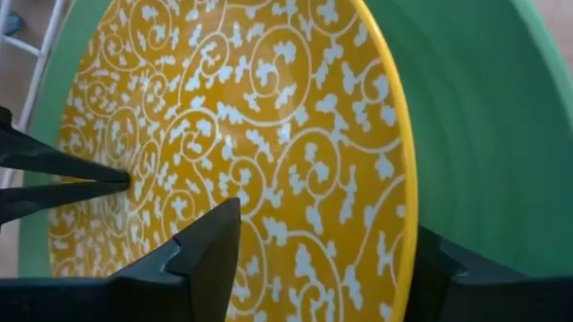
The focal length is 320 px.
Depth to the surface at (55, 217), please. About 17.4 cm
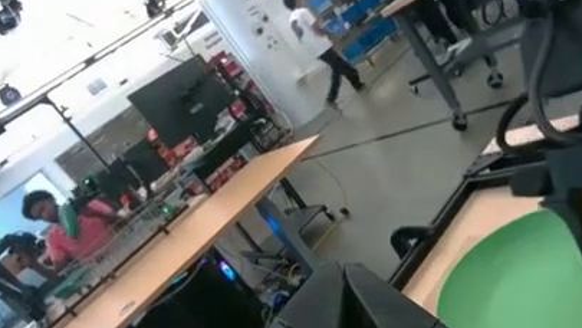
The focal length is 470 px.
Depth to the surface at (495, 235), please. About 58.6 cm
